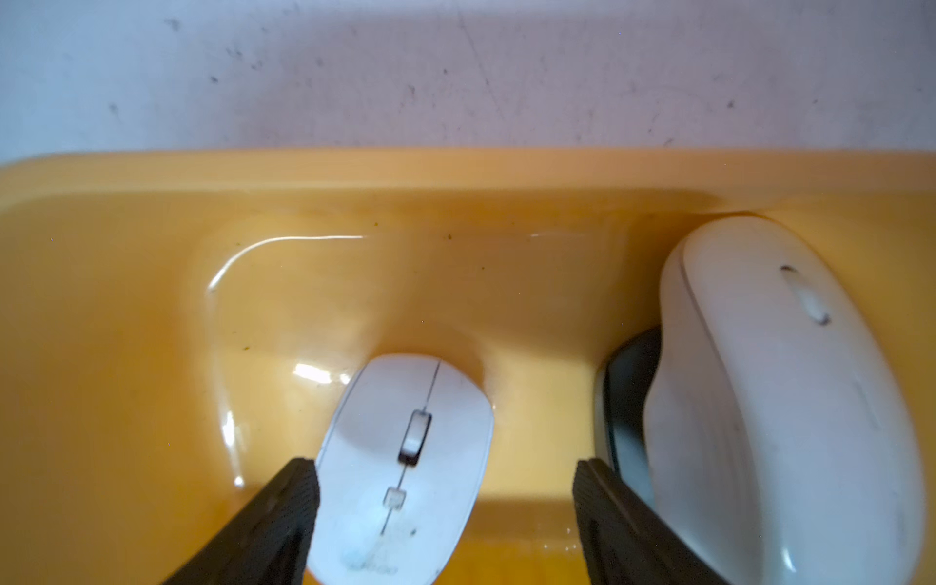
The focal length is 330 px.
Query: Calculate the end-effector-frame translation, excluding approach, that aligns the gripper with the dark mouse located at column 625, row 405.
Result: 5.7 centimeters right, 0.4 centimeters up
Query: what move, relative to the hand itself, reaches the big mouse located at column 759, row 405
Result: 7.1 centimeters right, 3.1 centimeters up, 0.3 centimeters back
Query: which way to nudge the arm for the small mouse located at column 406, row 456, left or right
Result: Left
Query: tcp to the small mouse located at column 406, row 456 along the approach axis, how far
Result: Approx. 1.3 centimeters
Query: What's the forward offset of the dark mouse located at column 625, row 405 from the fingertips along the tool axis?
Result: Approx. 2.4 centimeters
